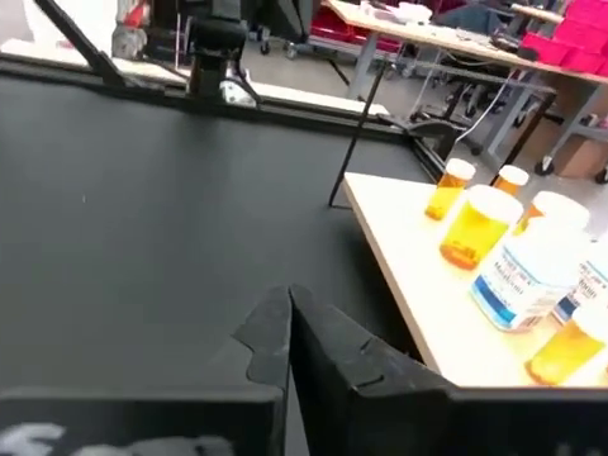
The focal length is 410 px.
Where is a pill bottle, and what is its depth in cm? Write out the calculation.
Position in the image: (525, 280)
Edges: (487, 318), (574, 227)
Size in the image = sqrt((574 - 487)^2 + (318 - 227)^2) = 126 px
Real size: about 9.1 cm
Distance from the camera = focal length * real size / size in the image = 410 * 9.1 / 126 = 29.6 cm
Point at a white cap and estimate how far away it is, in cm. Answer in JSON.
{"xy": [460, 169], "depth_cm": 41.4}
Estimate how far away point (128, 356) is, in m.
0.293
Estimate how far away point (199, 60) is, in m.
0.625
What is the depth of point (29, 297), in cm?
31.6
